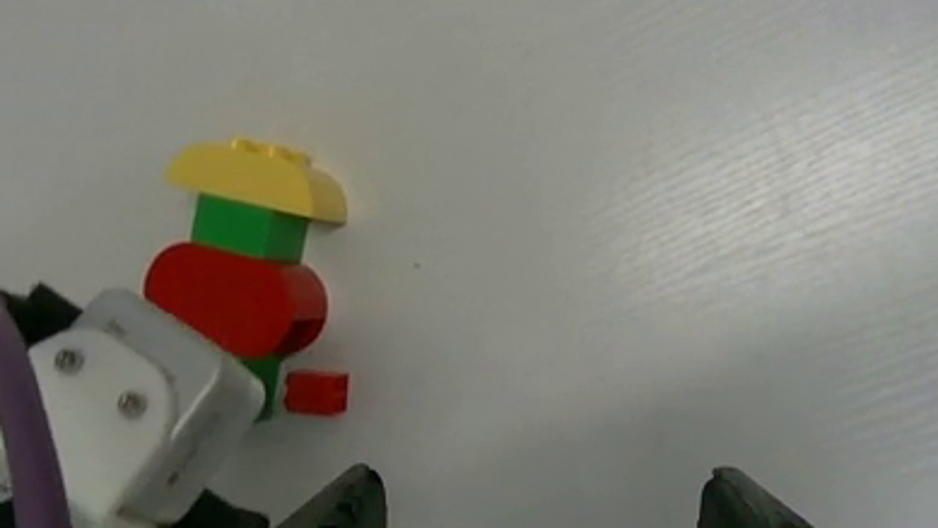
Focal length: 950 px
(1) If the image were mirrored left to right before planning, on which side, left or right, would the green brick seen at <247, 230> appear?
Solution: right
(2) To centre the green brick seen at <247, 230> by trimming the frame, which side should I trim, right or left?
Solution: right
